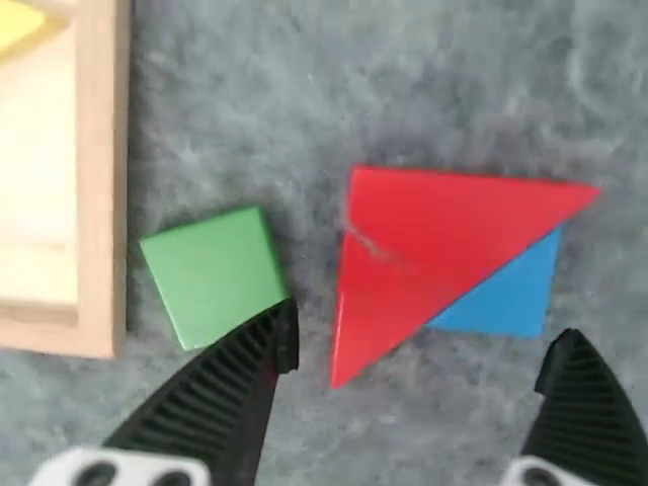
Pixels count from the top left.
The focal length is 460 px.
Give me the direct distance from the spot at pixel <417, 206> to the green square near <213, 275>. 2.4 inches
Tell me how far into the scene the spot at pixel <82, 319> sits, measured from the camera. 5.5 inches
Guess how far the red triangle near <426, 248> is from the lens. 5.0 inches
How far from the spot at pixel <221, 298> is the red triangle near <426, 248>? 2.4 inches
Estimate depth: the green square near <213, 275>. 5.3 inches
